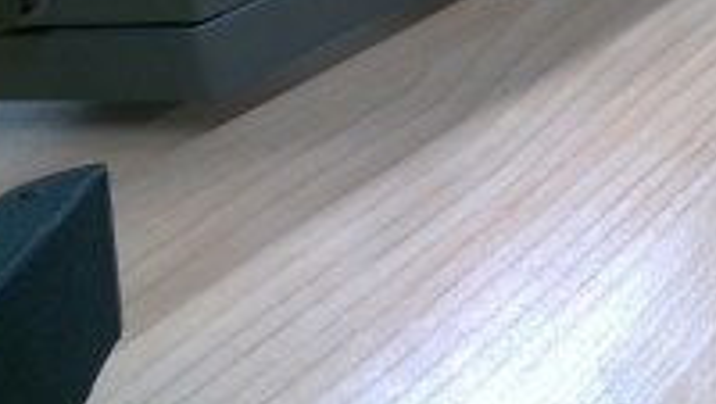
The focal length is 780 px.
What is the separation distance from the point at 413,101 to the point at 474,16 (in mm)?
44

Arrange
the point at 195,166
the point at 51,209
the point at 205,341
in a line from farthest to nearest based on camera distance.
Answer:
the point at 195,166 > the point at 205,341 > the point at 51,209

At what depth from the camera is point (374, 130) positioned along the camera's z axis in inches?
7.43

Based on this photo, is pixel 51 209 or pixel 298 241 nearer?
pixel 51 209

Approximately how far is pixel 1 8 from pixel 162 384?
8.0 centimetres

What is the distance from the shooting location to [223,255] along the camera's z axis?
6.39 inches

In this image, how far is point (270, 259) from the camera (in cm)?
16.1

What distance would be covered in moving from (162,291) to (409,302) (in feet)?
0.160

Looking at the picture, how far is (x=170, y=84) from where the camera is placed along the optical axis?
16.8cm

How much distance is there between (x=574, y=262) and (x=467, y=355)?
0.032 meters

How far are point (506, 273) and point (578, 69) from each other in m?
0.073

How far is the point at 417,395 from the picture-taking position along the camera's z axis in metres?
0.137

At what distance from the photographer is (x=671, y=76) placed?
19.8 cm

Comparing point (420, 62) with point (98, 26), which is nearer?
point (98, 26)

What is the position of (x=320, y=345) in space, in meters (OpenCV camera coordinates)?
(-0.007, 0.026, 0.146)

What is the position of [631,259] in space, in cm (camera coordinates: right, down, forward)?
(5.5, 1.1, 15.7)

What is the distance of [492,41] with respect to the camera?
8.38 inches

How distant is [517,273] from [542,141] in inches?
1.64

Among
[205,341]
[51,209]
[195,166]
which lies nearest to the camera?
[51,209]

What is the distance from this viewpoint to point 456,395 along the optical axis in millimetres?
137

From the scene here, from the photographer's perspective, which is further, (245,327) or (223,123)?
(223,123)

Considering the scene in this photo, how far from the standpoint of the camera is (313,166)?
18.0 cm

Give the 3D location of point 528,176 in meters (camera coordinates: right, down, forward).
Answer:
(0.038, -0.006, 0.175)
